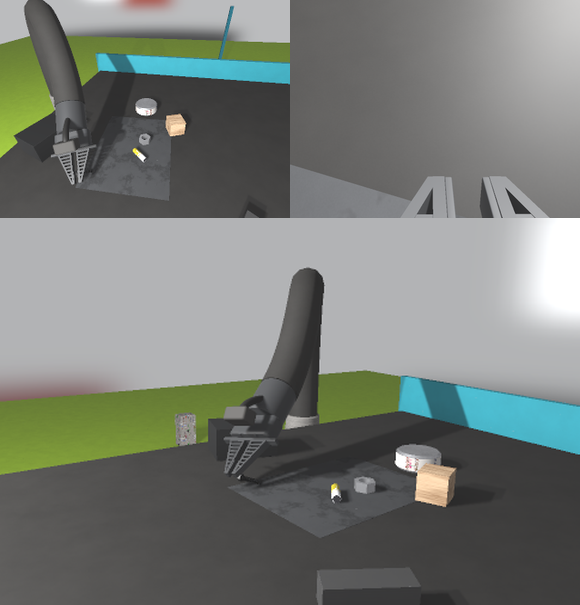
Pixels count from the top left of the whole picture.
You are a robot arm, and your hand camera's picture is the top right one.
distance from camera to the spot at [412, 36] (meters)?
0.159
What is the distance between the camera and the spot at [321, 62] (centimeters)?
15.8
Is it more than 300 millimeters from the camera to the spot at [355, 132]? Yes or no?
No
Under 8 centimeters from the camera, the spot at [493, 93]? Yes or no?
No
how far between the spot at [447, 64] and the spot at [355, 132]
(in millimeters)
57
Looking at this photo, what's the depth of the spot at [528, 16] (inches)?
6.1
